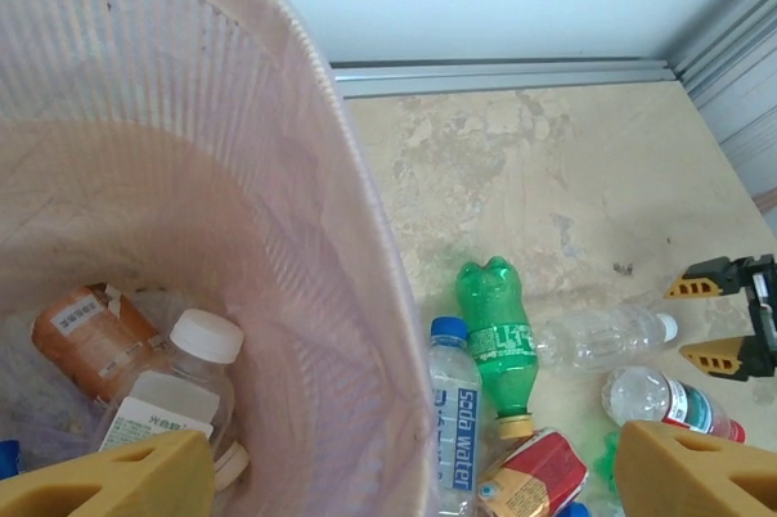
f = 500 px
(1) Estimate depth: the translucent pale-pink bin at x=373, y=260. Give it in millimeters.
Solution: 145 mm
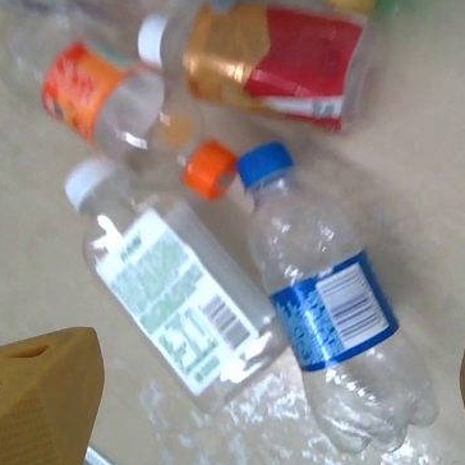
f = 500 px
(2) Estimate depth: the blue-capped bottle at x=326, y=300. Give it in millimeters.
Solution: 237 mm
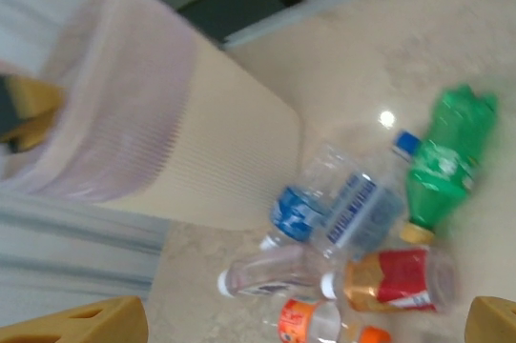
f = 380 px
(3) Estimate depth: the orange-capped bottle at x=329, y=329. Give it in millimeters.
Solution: 394 mm
